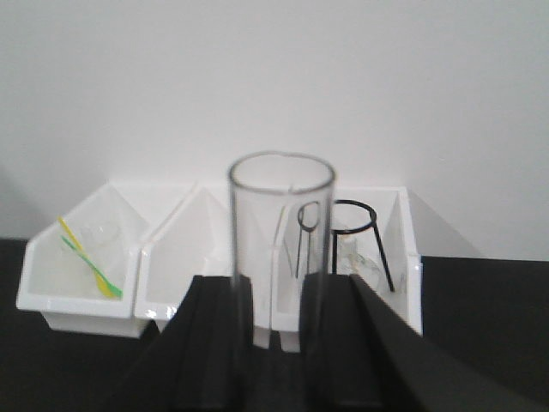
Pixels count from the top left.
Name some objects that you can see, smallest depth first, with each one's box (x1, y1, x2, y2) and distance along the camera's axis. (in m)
- clear glass object: [229, 152, 335, 352]; 0.099 m
- black wire stand: [331, 199, 395, 292]; 0.486 m
- clear glass object: [332, 202, 384, 291]; 0.513 m
- yellow plastic stick: [57, 216, 117, 298]; 0.588 m
- white plastic bin: [16, 183, 193, 337]; 0.594 m
- white plastic bin: [335, 187, 423, 334]; 0.603 m
- white plastic bin: [135, 185, 231, 330]; 0.616 m

